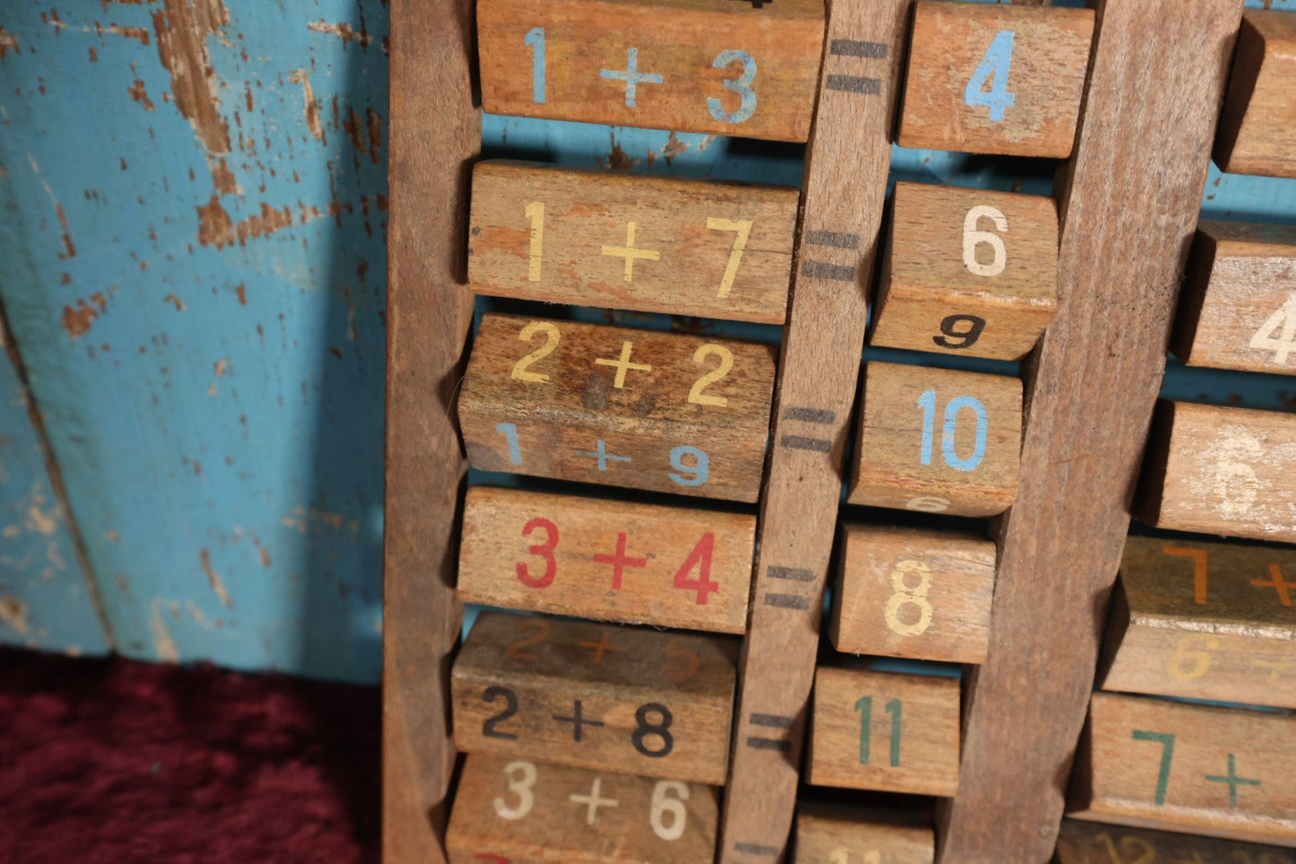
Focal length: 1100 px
1. What would the wooden block at [631, 240] measure tip to tip (centimetres)?
Roughly 9.3 centimeters.
2. What's the distance from my viewpoint to the wooden block at [631, 240] (centimetres)?
Approximately 32.0 centimeters.
